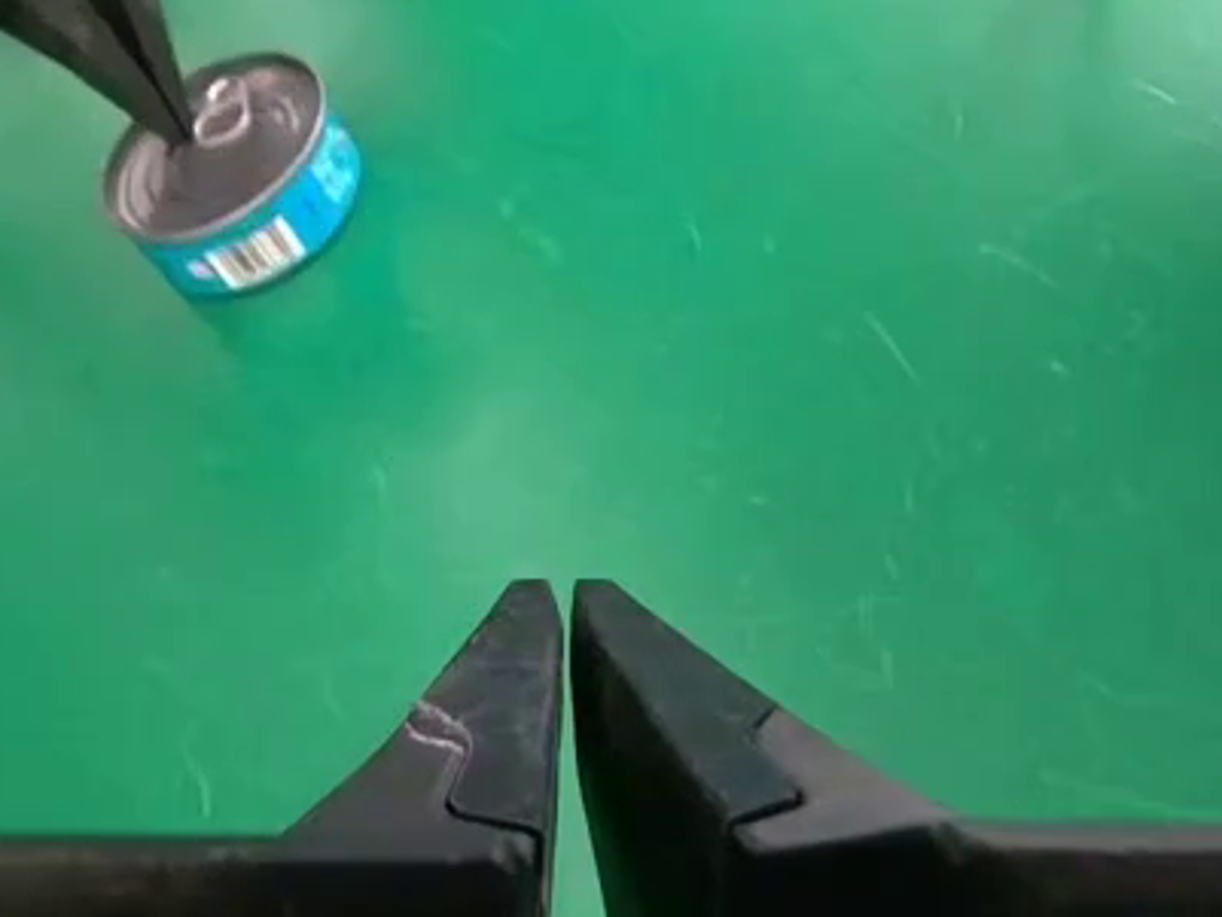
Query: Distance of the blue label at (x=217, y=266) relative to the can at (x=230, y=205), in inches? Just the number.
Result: 0.8
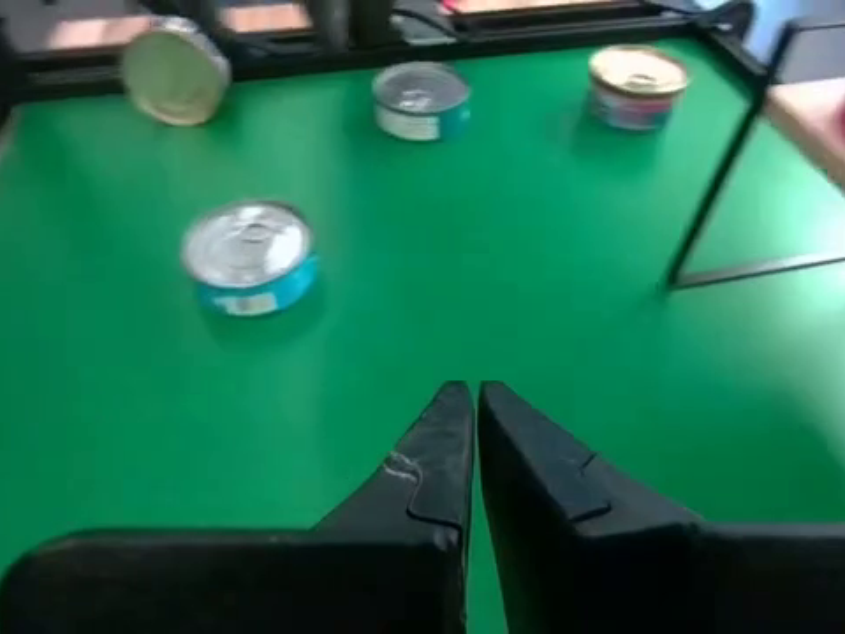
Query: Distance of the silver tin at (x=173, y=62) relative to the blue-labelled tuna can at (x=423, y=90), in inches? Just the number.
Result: 8.4
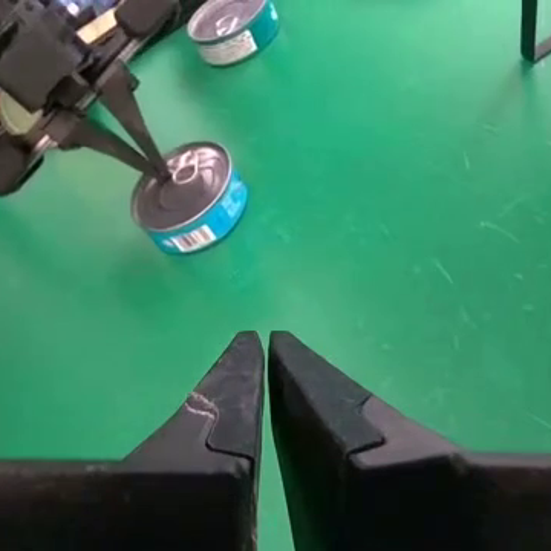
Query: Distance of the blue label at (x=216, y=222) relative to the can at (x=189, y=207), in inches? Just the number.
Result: 0.9
